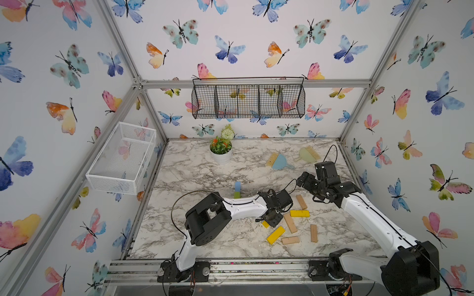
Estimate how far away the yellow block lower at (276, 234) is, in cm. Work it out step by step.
Endpoints: (269, 241), (283, 227)
Actual size: about 9.1 cm
Apparent size = sqrt((283 - 269)^2 + (241 - 227)^2) = 20 px
Focal length: about 190 px
Distance = focal length * actual size / apparent size = 190 * 9.1 / 20 = 86.5 cm
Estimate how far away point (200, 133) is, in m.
1.24
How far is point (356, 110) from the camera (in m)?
1.07
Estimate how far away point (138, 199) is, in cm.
98.9
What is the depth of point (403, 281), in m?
0.40
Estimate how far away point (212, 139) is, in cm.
96.4
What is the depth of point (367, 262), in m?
0.54
